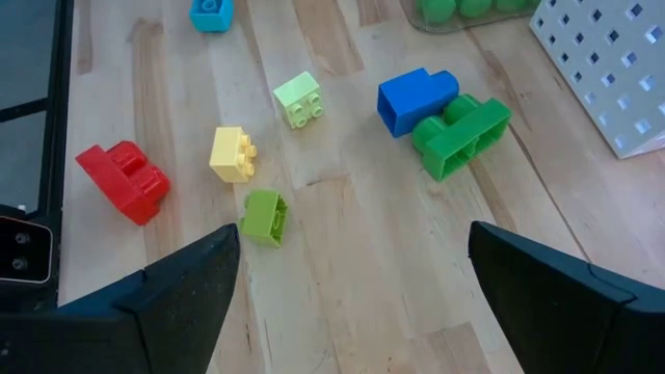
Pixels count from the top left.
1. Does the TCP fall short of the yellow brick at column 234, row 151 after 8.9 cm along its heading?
Yes.
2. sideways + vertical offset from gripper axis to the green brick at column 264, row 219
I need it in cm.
left 5.4, down 4.3
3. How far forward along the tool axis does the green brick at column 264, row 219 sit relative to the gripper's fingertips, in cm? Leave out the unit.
10.3
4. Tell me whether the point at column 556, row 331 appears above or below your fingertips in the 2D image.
Below.
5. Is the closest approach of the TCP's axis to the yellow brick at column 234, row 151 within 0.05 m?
No.
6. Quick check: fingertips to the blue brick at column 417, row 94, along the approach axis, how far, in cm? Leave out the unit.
16.1
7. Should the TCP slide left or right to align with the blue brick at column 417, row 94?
right
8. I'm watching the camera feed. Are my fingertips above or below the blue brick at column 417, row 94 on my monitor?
Below.
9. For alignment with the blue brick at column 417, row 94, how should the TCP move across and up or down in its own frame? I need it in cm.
right 5.2, up 3.1
